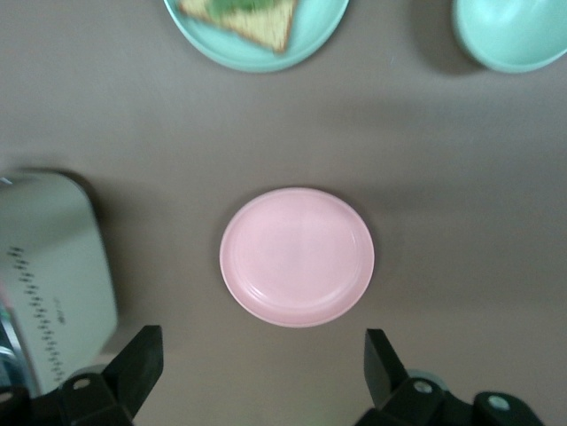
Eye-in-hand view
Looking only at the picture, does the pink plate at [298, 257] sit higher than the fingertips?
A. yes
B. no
A.
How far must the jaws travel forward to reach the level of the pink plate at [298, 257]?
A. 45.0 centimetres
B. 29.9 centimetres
B.
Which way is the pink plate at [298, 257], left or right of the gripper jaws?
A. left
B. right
B.
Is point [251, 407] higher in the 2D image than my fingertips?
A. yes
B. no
B.
